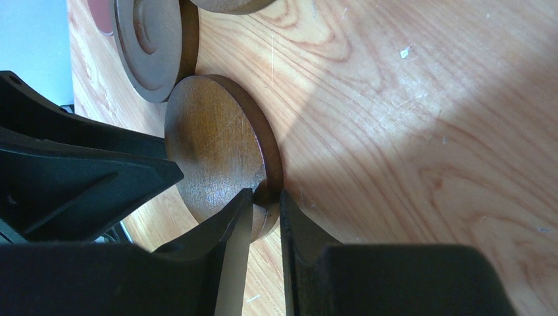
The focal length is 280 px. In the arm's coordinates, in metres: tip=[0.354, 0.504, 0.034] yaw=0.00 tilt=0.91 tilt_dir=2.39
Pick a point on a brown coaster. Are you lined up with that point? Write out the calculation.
Brown coaster: pixel (220, 138)
Where the gripper would land if it went straight down: (265, 193)
Gap right in the picture ≈ -0.034 m
Gap up in the picture ≈ 0.025 m
Picture right, in the arm's axes = (cos(yaw), sin(yaw)) = (cos(0.00), sin(0.00)) = (1.000, 0.000)
Picture up, in the arm's axes = (-sin(yaw), cos(yaw)) = (0.000, 1.000)
Move = gap right * picture right + gap up * picture up = -0.034 * (1.000, 0.000) + 0.025 * (0.000, 1.000) = (-0.034, 0.025) m
Target = tip + move = (0.354, 0.504) + (-0.034, 0.025) = (0.320, 0.529) m
Length of the move = sqrt((-0.034)^2 + 0.025^2) = 0.042 m
Lined up (within 0.02 m)? 0.042 >= 0.02, so no
